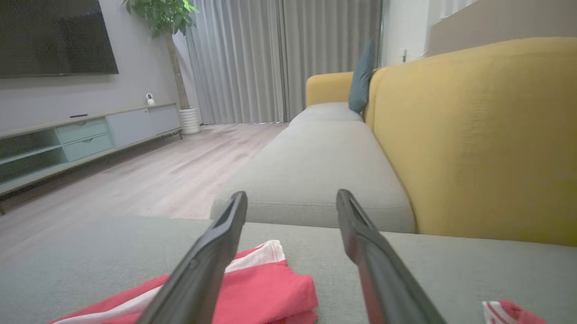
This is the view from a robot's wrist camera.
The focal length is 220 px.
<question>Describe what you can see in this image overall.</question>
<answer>This is a living room seen from a gripper held over a sofa with grey seats and a yellow back. Pieces of red and white fabric lie on the seat near the gripper's dark fingers. Further back are a wall-mounted screen, a low cabinet, a potted plant and long grey curtains.</answer>
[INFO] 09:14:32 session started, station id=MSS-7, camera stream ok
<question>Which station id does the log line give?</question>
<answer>The log line gives the station id as MSS-7.</answer>
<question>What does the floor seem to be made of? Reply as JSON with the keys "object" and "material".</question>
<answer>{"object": "floor", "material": "wood or wood-look planks"}</answer>
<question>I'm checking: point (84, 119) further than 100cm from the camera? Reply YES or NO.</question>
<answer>YES</answer>
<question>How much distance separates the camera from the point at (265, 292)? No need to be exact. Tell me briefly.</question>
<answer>26cm.</answer>
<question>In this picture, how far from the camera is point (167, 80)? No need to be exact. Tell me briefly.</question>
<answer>About 311cm from the camera.</answer>
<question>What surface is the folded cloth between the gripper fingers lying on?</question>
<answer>It is lying on a grey sofa seat.</answer>
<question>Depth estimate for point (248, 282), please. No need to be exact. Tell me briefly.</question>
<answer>28cm, roughly.</answer>
